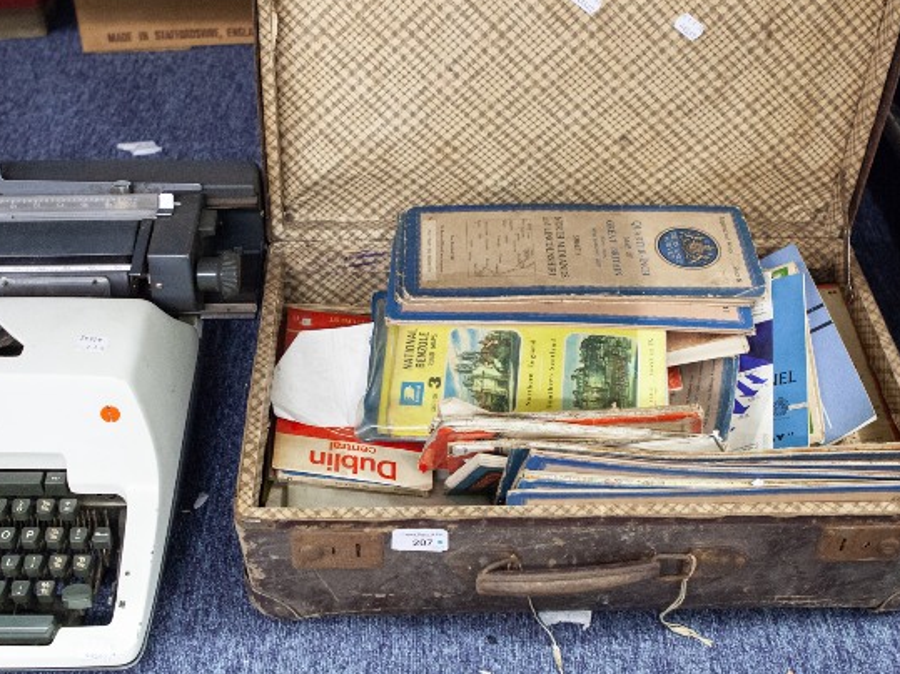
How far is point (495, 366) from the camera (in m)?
1.235
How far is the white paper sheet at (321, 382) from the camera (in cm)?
134.1
